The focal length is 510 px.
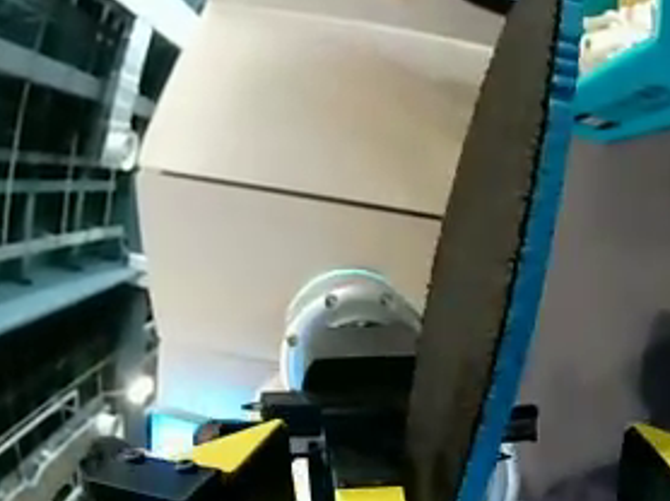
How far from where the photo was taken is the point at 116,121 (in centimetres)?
553.8

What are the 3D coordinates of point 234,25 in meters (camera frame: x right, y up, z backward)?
(-0.426, 0.859, -1.822)

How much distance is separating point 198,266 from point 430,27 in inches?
49.06

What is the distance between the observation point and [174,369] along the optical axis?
2.10 metres

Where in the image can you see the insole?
(497, 232)

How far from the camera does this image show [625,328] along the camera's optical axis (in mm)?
519

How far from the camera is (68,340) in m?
5.75

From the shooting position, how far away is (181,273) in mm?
1852

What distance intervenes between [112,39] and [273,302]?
192.47 inches

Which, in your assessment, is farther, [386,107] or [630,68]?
[386,107]

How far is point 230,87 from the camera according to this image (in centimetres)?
172.4

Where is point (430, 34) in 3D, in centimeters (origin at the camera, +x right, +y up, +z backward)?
(33.6, 83.3, -180.6)

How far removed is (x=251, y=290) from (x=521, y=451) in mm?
1235

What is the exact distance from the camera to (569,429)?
0.62 metres

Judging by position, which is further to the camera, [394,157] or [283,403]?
[394,157]

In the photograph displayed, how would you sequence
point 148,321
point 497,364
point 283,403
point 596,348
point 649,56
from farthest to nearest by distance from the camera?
point 148,321, point 596,348, point 649,56, point 283,403, point 497,364

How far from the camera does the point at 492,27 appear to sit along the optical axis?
175.4 cm

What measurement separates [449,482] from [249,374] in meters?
2.08
